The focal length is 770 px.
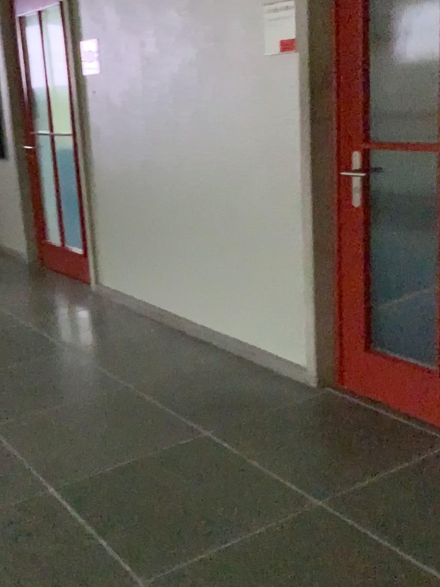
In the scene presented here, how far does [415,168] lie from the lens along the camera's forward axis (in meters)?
4.18

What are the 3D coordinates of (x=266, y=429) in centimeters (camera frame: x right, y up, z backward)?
(19, -55, -318)

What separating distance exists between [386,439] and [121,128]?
2603mm

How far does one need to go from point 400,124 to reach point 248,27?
3.77ft

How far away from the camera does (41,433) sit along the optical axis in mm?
3227

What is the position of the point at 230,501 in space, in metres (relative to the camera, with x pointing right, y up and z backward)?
(0.03, -0.71, -2.65)

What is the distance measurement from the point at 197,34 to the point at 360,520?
8.19 ft

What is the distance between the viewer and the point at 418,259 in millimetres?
4233

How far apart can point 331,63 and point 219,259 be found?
130 cm

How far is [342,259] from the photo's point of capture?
3.30 meters

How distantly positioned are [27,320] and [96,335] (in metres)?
0.59

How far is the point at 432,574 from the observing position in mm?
2229

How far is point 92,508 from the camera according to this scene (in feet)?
8.66

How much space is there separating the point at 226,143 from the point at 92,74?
59.7 inches

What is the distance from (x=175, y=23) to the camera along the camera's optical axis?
3977 mm

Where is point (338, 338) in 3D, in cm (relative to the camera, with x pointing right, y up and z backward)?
(52, -20, -341)

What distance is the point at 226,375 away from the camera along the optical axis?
3.79 m

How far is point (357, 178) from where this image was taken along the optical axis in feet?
10.5
